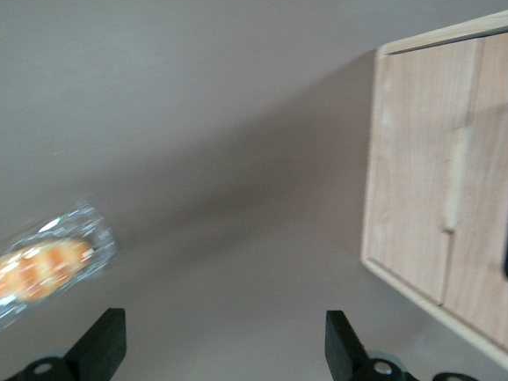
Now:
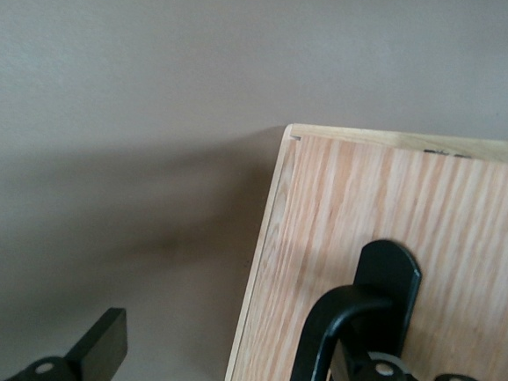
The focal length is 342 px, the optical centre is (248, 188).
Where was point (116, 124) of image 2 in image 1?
[260, 69]
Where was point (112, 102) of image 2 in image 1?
[256, 54]
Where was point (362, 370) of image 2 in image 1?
on the gripper
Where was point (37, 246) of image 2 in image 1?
[225, 162]
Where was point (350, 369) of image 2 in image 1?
on the gripper
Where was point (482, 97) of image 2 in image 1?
out of view
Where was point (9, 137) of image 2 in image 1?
[201, 90]
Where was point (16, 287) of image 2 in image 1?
[217, 190]
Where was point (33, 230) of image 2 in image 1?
[222, 151]
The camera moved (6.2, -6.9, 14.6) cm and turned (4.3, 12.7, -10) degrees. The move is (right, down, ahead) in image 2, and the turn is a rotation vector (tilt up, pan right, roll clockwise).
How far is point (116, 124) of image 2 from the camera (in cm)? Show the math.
Match in image 1: (260, 69)
Lens distortion: small
Corrected for the turn = (260, 69) rotated by (-4.3, -12.7, 10) degrees = (203, 93)
Disparity in x = 203 − 116 = 87 px
Pixels from centre = 203 − 248 = -45 px
Depth = (focal length × move right − pixels from centre × move ahead) ÷ disparity = (342 × 6.2 − (-45) × 14.6) ÷ 87 = (2120.4 − (-657)) ÷ 87 = 2777.4 ÷ 87 = 31.9 cm
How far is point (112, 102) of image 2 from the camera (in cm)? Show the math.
Match in image 1: (256, 54)
Lens distortion: small
Corrected for the turn = (256, 54) rotated by (-4.3, -12.7, 10) degrees = (201, 78)
Disparity in x = 201 − 112 = 89 px
Pixels from centre = 201 − 248 = -47 px
Depth = (focal length × move right − pixels from centre × move ahead) ÷ disparity = (342 × 6.2 − (-47) × 14.6) ÷ 89 = (2120.4 − (-686.2)) ÷ 89 = 2806.6 ÷ 89 = 31.5 cm
